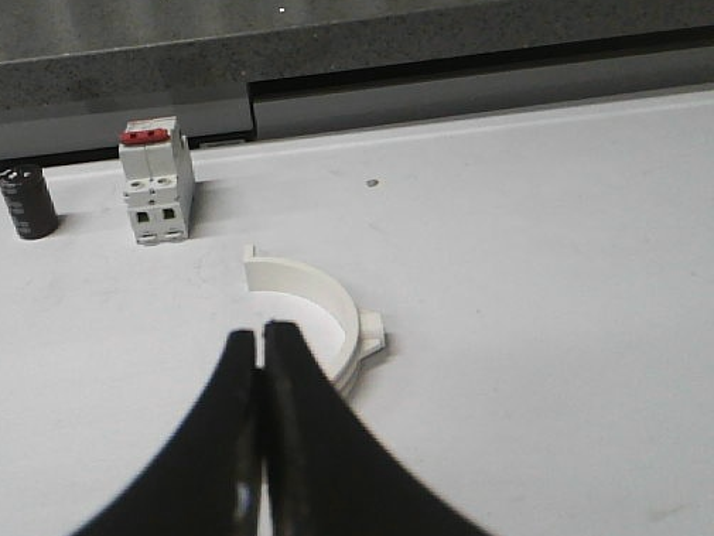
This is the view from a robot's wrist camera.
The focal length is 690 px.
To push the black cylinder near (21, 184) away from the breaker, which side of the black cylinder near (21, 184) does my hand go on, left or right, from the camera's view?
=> right
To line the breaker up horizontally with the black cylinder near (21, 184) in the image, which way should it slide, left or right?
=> left
